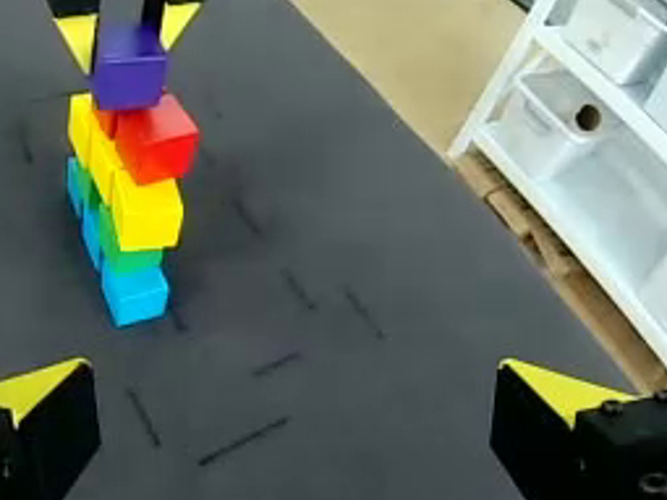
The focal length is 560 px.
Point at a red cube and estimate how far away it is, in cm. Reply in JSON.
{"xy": [155, 140], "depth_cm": 25.0}
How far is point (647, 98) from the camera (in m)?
1.323
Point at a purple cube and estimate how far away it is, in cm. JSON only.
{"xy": [132, 64], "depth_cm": 23.1}
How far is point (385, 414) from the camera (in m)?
0.313
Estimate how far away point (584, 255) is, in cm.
146.9
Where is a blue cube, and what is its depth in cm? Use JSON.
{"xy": [137, 297], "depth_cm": 29.0}
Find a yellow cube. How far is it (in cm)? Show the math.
Location: (145, 208)
Opposite edges: (114, 211), (182, 205)
Apparent size = √((182 − 114)² + (211 − 205)²) = 68 px
Physical size ≈ 3.4 cm
Depth = focal length × physical size ÷ apparent size = 560 × 3.4 ÷ 68 = 28.0 cm
